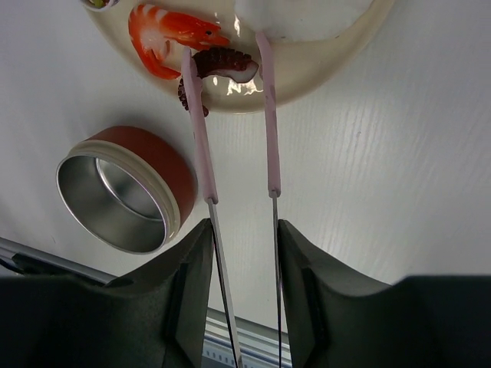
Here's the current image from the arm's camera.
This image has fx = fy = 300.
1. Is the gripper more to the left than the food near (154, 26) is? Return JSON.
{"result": false}
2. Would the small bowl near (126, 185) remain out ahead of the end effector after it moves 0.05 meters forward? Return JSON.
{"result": true}
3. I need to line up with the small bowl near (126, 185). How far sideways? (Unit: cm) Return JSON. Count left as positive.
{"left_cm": 12.3}
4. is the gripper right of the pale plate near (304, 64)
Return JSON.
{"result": false}
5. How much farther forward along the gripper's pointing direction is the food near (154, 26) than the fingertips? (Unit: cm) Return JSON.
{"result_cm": 11.9}
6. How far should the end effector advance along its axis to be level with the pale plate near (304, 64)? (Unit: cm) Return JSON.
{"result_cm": 9.6}
